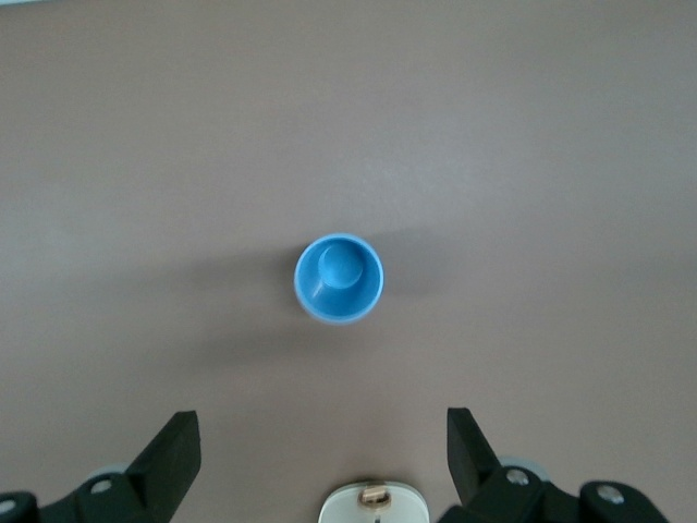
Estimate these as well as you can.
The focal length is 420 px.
measured fingertip distance to the cup near 339,278 (centimeters): 31.8
